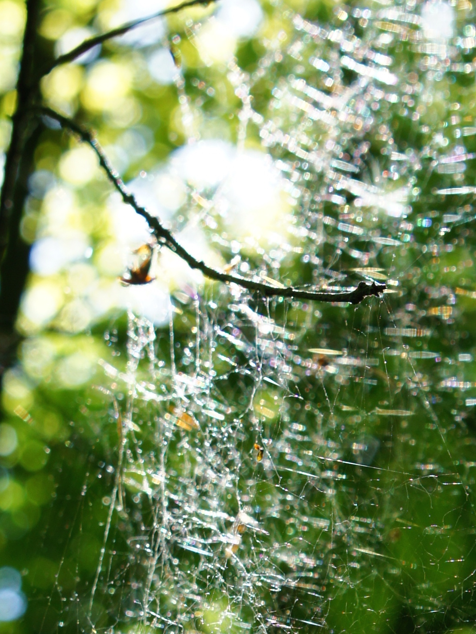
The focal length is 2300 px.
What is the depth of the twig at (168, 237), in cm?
63.0
